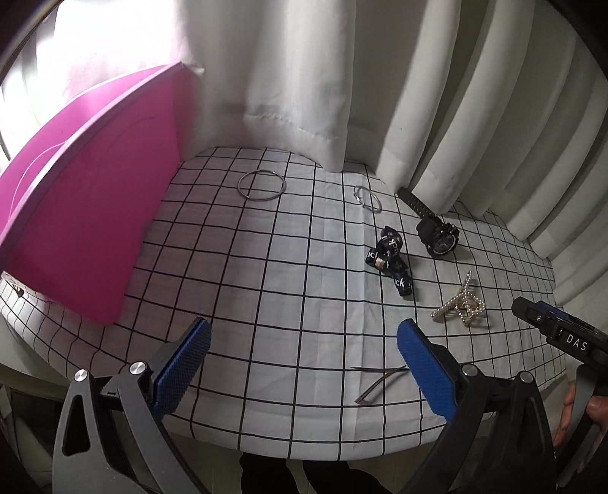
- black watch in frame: Yes
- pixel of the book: Book not visible
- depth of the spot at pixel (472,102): 19.6 cm
